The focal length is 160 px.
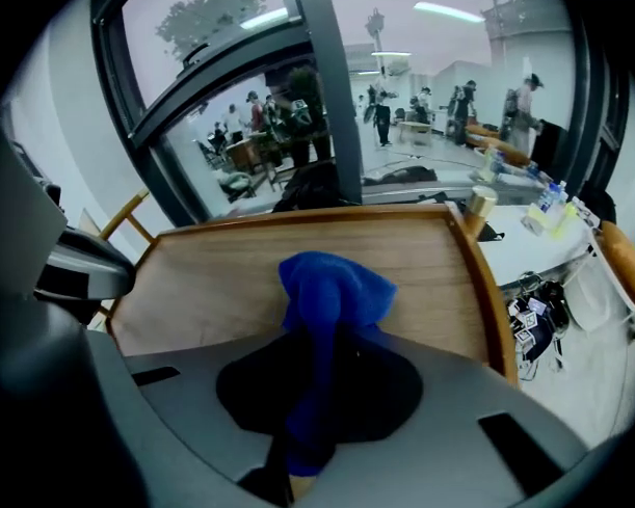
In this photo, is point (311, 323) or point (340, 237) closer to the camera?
point (311, 323)

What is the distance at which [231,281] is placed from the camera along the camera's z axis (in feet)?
0.572

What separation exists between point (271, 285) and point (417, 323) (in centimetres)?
13.3

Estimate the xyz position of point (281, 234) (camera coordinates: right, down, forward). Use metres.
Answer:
(-0.048, -0.026, 0.201)

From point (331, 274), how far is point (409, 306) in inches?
2.65

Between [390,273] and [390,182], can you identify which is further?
[390,182]

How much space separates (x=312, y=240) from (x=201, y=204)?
1043 millimetres

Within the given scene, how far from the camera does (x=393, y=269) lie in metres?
0.129

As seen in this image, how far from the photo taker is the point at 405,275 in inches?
4.81

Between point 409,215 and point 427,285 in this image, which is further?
point 409,215

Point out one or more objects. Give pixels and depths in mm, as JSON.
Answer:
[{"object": "cloth", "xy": [332, 296], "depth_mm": 97}]

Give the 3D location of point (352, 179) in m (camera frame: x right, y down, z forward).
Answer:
(0.116, -0.247, 0.479)

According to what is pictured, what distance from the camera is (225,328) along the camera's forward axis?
136 millimetres

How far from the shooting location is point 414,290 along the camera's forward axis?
0.112 meters

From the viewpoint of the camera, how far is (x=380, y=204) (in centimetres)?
58.9

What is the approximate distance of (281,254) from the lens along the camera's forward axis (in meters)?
0.179

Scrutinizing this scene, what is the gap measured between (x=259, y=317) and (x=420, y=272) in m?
0.149

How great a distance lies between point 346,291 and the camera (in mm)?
99
